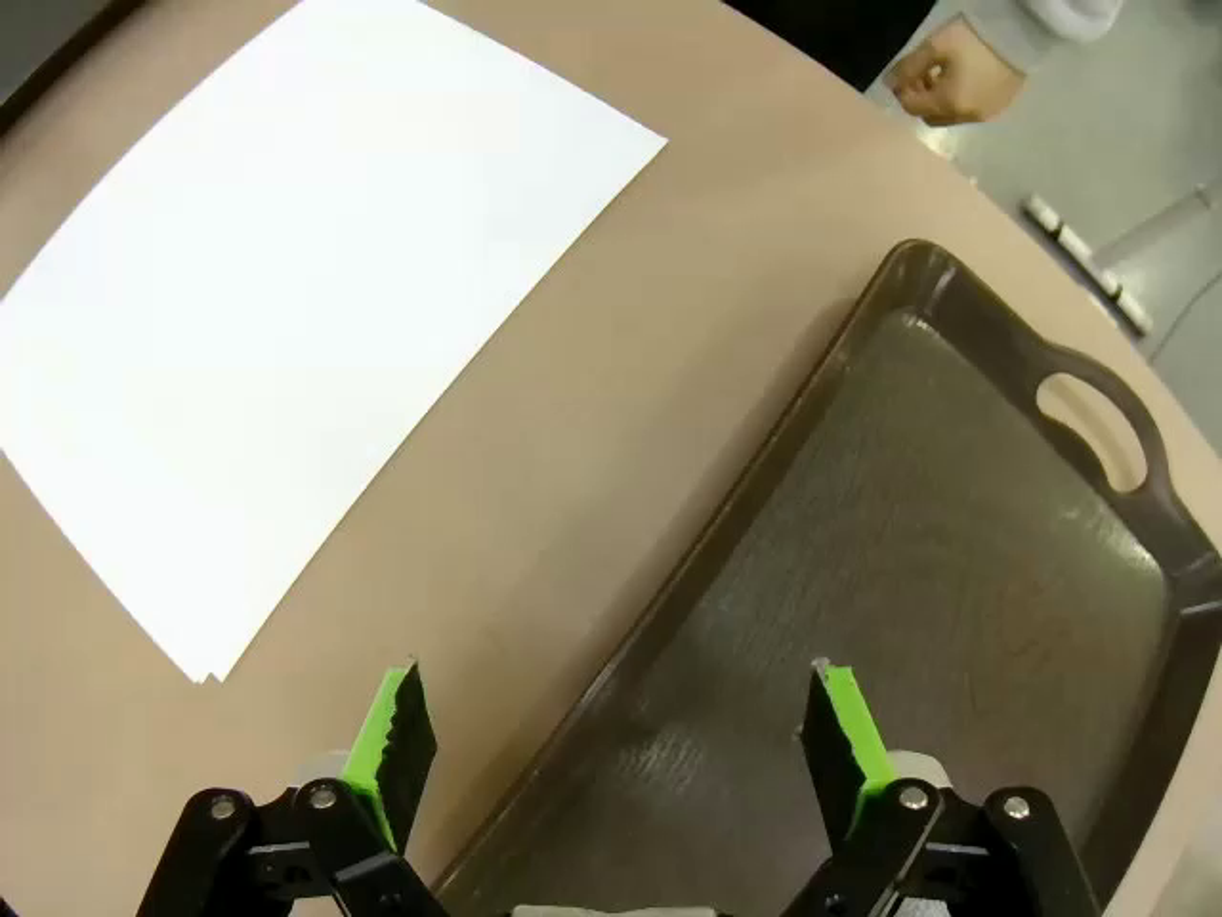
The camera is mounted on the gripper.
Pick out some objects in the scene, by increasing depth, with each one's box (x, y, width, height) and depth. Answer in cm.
1. white paper sheet: [0, 0, 664, 680]; 24.6 cm
2. dark tray: [439, 243, 783, 674]; 26.8 cm

